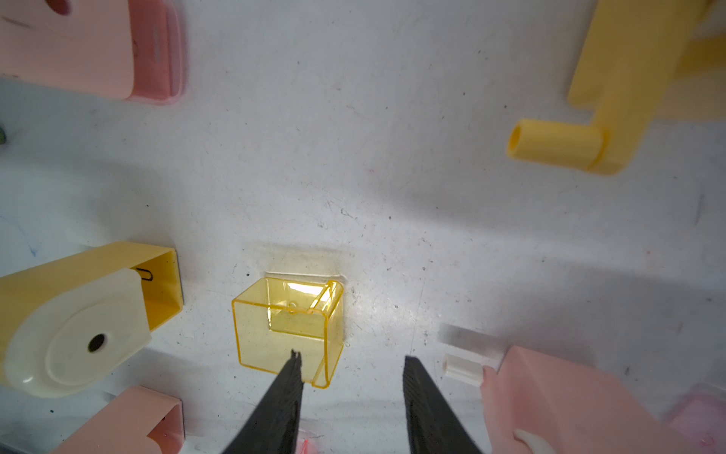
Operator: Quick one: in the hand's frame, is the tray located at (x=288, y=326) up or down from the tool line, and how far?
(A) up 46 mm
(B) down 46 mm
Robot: (B)
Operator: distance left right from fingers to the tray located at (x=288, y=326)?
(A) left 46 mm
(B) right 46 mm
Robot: (A)
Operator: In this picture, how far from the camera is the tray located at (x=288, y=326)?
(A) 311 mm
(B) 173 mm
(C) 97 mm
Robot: (B)
